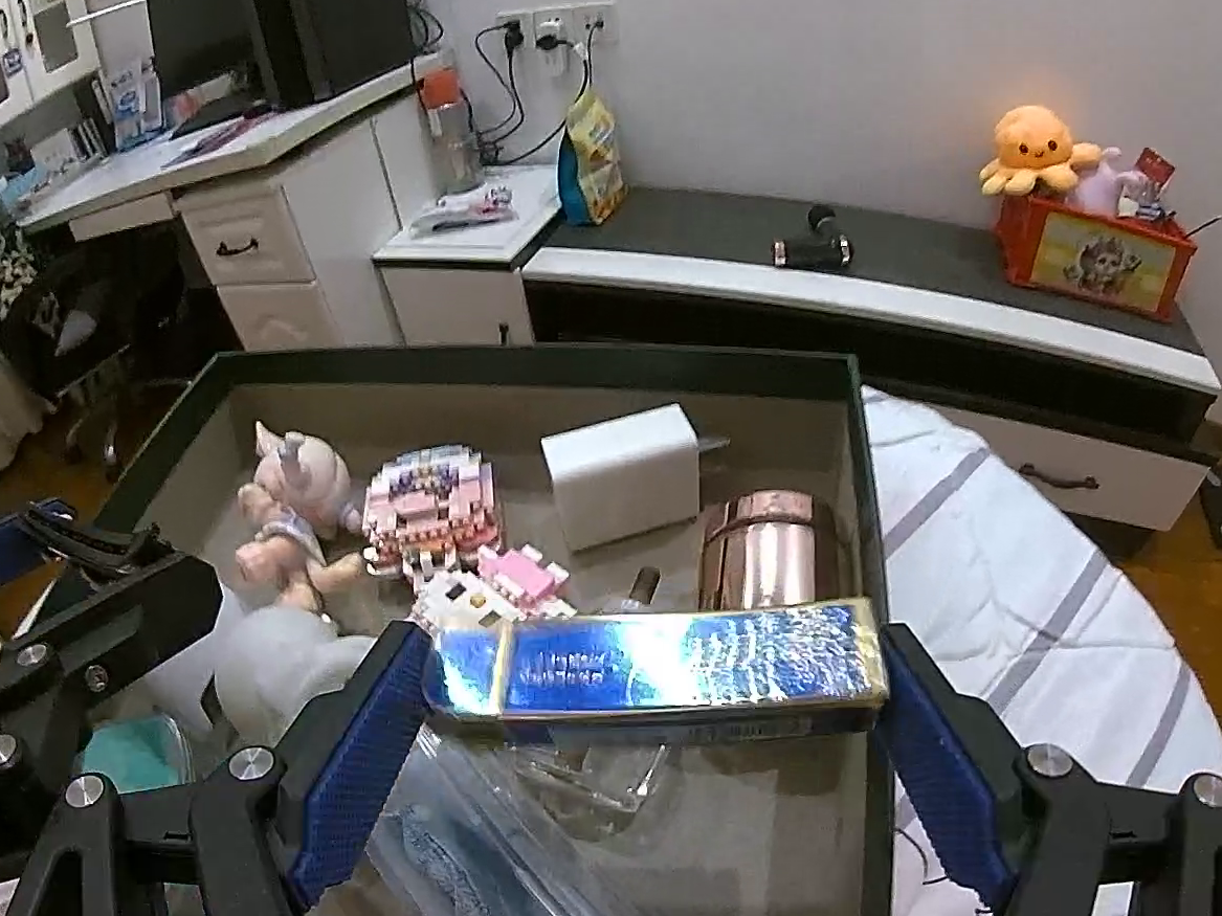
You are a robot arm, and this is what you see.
open gripper how much for the white adapter block? Reply in plain English.
=> About 4.9 cm, judging by the image.
Which one is more distant from the lens: the white adapter block or the black monitor? Reply in plain English.
=> It would be the black monitor.
